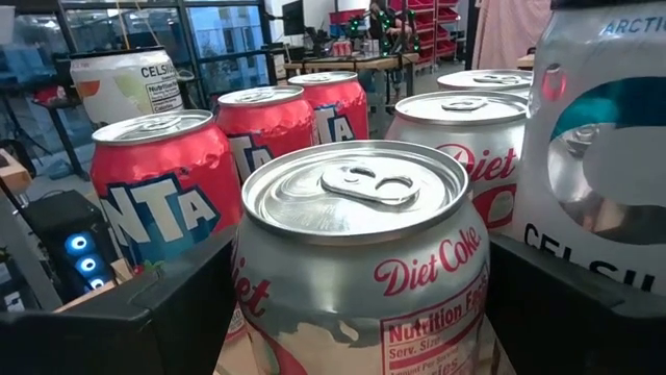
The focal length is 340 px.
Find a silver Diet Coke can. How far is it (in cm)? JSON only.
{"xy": [358, 259], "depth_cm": 6.8}
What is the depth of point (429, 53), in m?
6.01
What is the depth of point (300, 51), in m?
3.55
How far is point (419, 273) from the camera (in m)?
0.07
